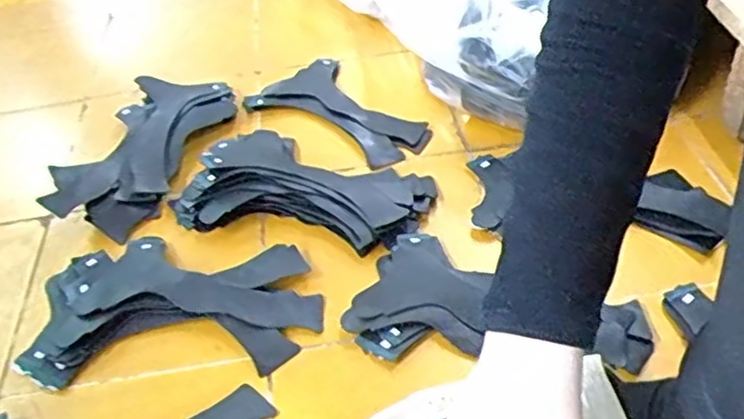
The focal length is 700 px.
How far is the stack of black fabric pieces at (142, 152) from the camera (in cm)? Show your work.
Edges: (224, 83), (88, 221)
Physical span: about 19.8 cm
Apparent span = sqrt((224 - 88)^2 + (221 - 83)^2) = 194 px
Depth = focal length * physical span / apparent span = 700 * 19.8 / 194 = 71.4 cm
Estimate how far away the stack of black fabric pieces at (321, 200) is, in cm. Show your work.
Edges: (196, 175), (429, 210)
Physical span: about 21.5 cm
Apparent span = sqrt((429 - 196)^2 + (210 - 175)^2) = 236 px
Depth = focal length * physical span / apparent span = 700 * 21.5 / 236 = 63.8 cm
